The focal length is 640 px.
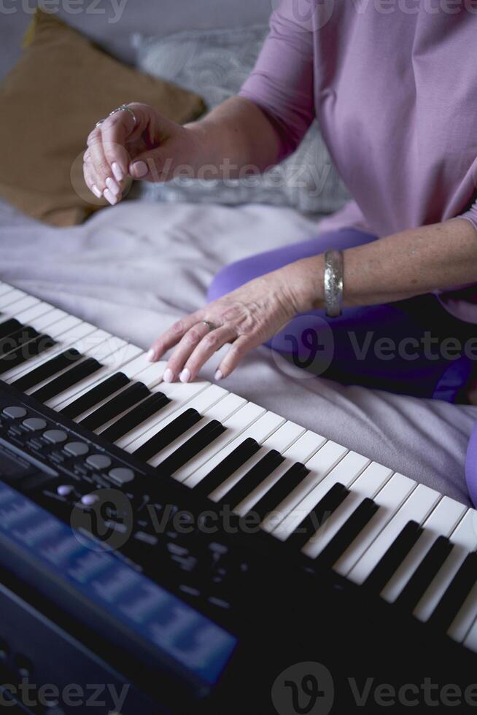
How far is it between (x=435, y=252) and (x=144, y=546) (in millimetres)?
640

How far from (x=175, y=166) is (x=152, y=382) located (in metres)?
0.42

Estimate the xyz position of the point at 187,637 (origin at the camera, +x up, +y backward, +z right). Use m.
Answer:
(-0.25, -0.57, -0.04)

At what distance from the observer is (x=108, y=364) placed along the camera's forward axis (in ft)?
3.11

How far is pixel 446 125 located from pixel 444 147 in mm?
33

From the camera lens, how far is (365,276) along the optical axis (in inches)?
40.1

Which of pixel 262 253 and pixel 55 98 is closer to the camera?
pixel 262 253

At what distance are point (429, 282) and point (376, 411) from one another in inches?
8.9

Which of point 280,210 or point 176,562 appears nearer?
point 176,562

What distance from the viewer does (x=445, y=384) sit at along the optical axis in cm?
114

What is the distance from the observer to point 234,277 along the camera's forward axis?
124 cm

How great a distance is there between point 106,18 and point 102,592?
1.72 meters

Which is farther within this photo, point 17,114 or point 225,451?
point 17,114

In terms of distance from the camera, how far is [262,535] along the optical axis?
2.19 feet

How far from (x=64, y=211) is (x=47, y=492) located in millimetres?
1102

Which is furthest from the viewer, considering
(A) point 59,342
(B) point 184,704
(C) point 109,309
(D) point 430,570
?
(C) point 109,309

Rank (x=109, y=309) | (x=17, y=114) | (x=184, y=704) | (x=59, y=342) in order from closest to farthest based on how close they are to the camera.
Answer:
(x=184, y=704)
(x=59, y=342)
(x=109, y=309)
(x=17, y=114)

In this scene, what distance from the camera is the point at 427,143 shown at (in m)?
1.06

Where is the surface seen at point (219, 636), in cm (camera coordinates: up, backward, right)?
(-25, -57, -2)

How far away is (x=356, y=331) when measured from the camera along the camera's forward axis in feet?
3.87

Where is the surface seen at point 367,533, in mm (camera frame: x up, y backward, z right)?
(-197, -713, 145)

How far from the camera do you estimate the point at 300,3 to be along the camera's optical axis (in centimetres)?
115

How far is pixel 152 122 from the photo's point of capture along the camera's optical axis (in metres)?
1.06
